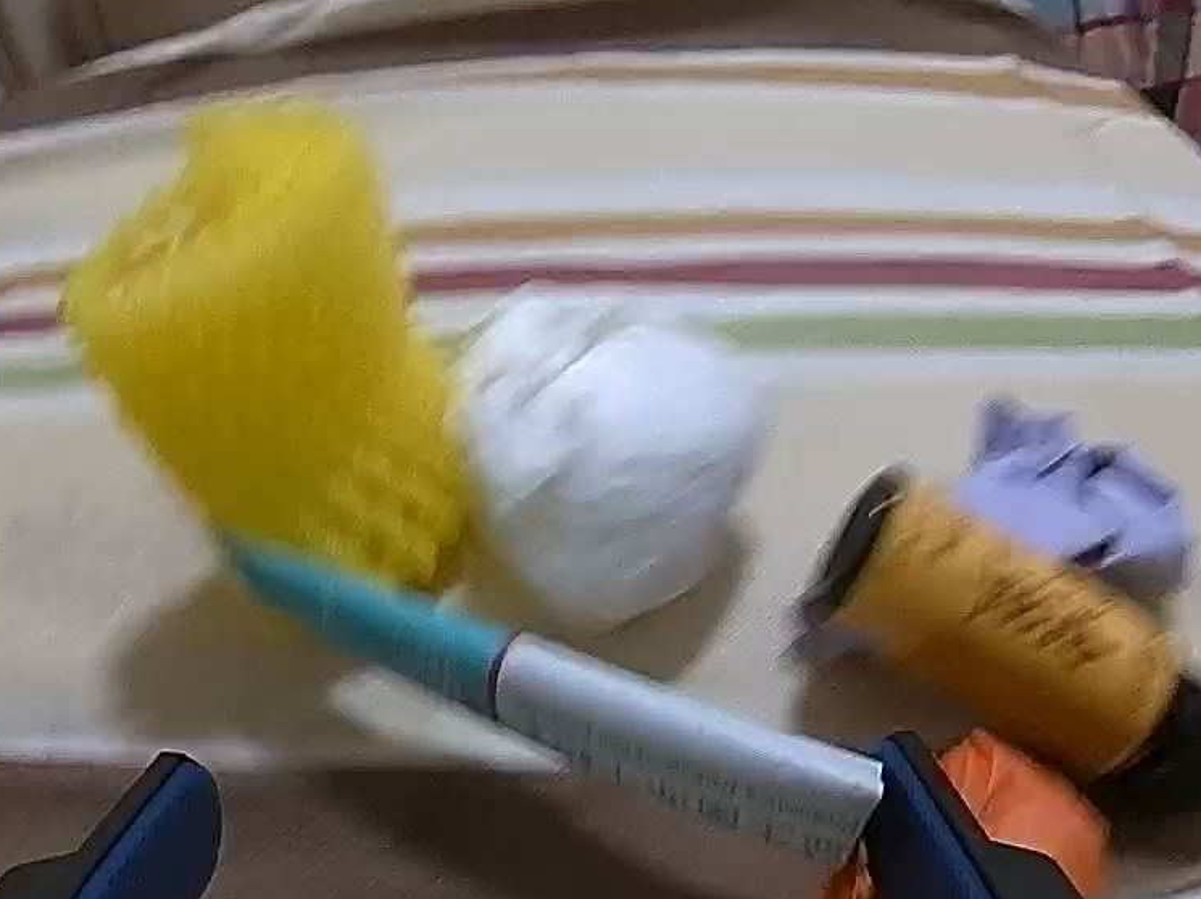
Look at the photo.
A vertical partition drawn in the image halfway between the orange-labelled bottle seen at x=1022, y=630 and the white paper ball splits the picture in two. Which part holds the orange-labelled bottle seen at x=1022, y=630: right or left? right
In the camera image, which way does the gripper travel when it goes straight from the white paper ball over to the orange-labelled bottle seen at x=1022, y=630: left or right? right
